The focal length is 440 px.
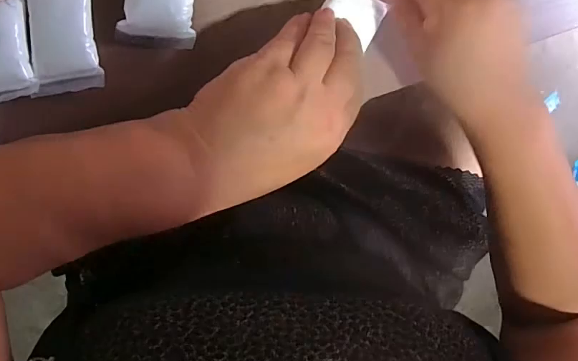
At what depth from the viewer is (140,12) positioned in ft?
0.835

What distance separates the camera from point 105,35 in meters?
0.264

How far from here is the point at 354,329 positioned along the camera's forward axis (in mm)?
234

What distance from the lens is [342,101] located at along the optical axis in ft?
0.807

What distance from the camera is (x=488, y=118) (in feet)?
0.815

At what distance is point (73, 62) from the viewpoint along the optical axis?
0.251 metres

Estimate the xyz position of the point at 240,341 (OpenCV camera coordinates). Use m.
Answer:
(-0.026, 0.085, 0.220)

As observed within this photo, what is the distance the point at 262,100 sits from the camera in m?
0.226

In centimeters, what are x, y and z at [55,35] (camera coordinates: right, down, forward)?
(-15.1, -8.4, 24.2)

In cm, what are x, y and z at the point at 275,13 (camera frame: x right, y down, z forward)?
(-1.1, -11.9, 29.9)

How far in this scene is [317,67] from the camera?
242mm

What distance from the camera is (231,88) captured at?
0.231 m
